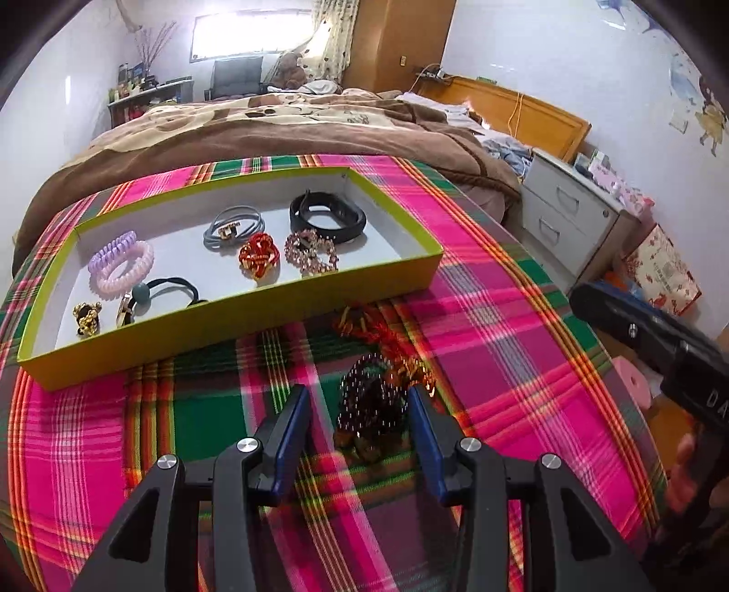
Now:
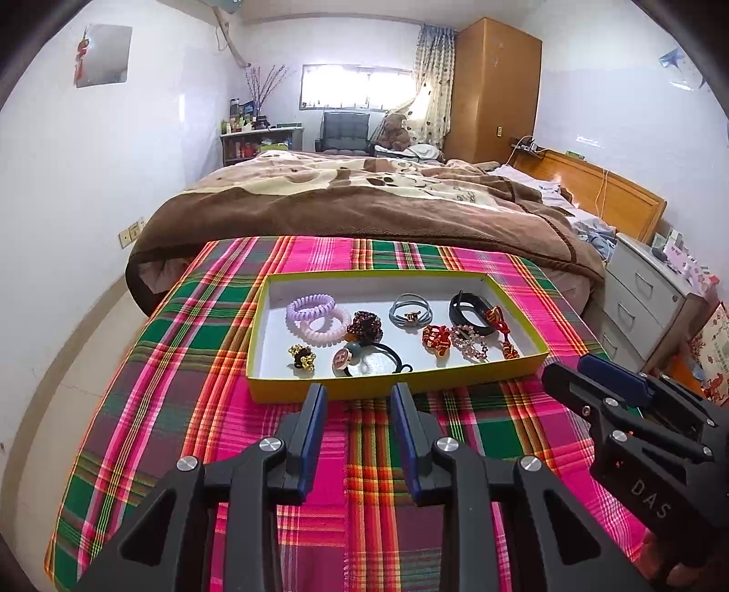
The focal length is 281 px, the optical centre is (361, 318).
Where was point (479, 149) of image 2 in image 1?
[379, 79]
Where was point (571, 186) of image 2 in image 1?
[482, 110]
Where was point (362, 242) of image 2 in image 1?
[205, 166]
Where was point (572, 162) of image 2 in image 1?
[483, 87]
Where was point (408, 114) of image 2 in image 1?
[305, 52]
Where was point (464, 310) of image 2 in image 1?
[314, 215]
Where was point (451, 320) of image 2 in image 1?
[291, 230]
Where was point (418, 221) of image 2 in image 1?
[295, 143]
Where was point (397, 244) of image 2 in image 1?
[246, 161]
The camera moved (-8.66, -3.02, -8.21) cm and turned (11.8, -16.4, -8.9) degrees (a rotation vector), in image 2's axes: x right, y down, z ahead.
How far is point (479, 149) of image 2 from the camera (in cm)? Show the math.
Match in image 1: (379, 79)
Lens distortion: too large to triangulate
Estimated depth ≈ 182.7 cm
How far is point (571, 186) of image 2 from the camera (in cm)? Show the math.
Match in image 1: (482, 110)
Lens distortion: too large to triangulate
Estimated depth ≈ 128.4 cm
